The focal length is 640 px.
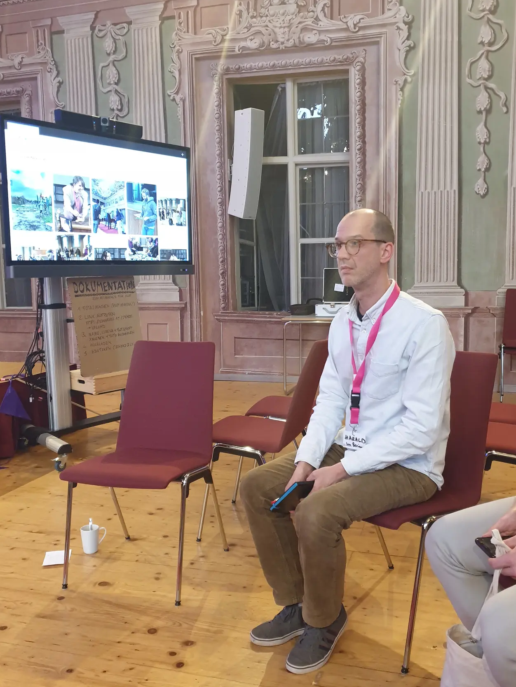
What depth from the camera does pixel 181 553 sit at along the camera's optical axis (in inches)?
86.0

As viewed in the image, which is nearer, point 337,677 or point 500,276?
point 337,677

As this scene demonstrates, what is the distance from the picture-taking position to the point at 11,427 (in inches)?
160

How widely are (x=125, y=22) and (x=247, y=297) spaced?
118 inches

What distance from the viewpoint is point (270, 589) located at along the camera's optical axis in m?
2.32

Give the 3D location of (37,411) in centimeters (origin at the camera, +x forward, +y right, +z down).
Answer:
(430, -148, 46)

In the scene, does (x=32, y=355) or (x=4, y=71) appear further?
(x=4, y=71)

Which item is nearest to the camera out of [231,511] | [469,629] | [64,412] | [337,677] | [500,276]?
[469,629]

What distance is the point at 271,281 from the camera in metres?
6.69

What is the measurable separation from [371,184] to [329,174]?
0.58m

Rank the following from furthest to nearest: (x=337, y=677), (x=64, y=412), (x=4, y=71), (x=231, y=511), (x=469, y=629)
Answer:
1. (x=4, y=71)
2. (x=64, y=412)
3. (x=231, y=511)
4. (x=337, y=677)
5. (x=469, y=629)

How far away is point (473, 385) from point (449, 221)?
401 cm

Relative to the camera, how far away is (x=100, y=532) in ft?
9.42

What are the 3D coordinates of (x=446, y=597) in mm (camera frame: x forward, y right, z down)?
(2254, 669, 904)

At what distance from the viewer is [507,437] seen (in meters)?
2.53

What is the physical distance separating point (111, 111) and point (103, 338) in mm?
3497

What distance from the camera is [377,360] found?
1982 mm

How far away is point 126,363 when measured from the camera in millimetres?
4181

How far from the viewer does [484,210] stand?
18.7 feet

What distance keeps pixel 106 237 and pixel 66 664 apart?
2.82 metres

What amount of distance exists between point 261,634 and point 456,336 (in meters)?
4.37

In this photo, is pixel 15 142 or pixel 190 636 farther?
pixel 15 142

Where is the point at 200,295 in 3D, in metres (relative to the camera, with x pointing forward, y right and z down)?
(6.54, -0.59, -0.49)
